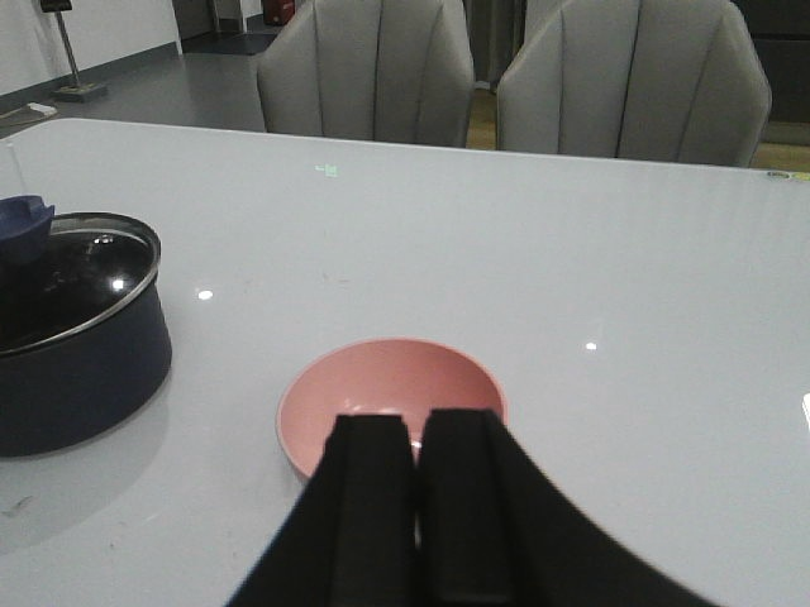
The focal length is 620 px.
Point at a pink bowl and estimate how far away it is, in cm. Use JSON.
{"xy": [406, 378], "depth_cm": 42.3}
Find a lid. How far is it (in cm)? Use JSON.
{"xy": [96, 264], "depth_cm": 44.9}
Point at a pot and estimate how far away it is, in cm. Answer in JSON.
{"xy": [85, 347], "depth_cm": 38.9}
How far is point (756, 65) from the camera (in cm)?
106.6
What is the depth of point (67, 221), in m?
0.501
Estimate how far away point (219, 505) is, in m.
0.382
